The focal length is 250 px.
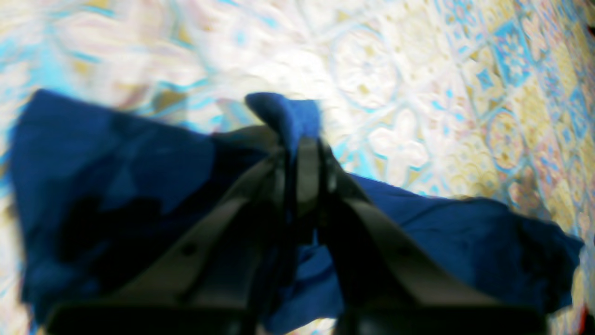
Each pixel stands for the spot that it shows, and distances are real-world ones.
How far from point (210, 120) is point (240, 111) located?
0.079 feet

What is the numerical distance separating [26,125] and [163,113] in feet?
0.233

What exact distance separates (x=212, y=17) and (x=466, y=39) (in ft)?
1.022

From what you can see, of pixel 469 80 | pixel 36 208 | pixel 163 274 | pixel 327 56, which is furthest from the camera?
pixel 469 80

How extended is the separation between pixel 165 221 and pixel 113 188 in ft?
0.119

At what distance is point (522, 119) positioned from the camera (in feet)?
1.242

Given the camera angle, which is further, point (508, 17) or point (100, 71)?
point (508, 17)

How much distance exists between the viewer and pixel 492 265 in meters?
0.288

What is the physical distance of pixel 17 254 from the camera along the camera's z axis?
142 millimetres

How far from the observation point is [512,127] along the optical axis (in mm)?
367

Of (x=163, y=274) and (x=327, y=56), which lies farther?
(x=327, y=56)

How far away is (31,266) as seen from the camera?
14.0 cm

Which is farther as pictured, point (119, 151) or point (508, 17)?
point (508, 17)

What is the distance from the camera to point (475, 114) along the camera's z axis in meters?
0.329

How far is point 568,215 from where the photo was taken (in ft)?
1.438

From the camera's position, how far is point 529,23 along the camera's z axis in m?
0.394

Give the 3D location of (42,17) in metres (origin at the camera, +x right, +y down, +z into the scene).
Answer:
(-0.159, -0.093, 0.150)

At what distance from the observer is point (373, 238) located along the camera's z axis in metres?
0.067

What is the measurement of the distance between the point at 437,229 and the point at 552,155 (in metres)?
0.329

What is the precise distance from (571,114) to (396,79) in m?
0.433

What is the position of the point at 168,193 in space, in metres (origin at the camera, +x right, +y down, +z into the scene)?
(-0.087, 0.016, 0.165)

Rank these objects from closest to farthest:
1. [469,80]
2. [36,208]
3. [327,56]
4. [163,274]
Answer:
[163,274] → [36,208] → [327,56] → [469,80]

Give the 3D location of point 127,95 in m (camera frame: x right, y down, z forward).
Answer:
(-0.117, -0.050, 0.169)
